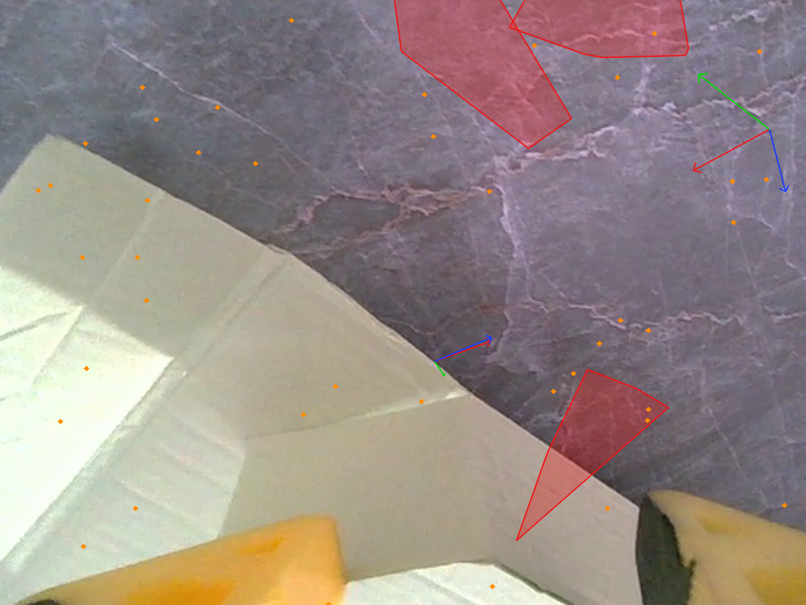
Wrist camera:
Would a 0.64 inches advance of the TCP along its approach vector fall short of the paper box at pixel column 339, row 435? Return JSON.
{"answer": true}

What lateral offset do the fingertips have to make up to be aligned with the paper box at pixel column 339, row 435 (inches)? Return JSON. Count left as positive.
{"left_in": 1}

